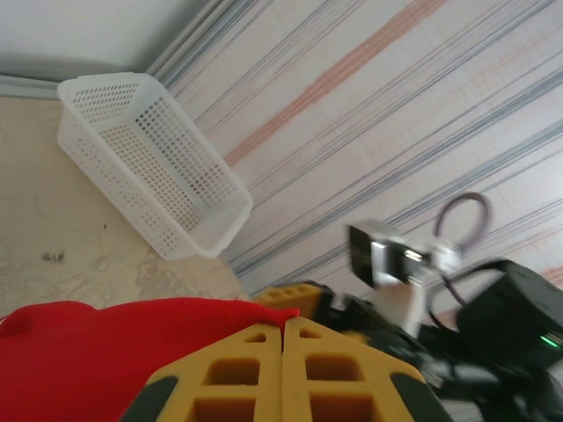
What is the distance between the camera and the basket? Approx. 702 mm.
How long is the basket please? Approx. 351 mm.
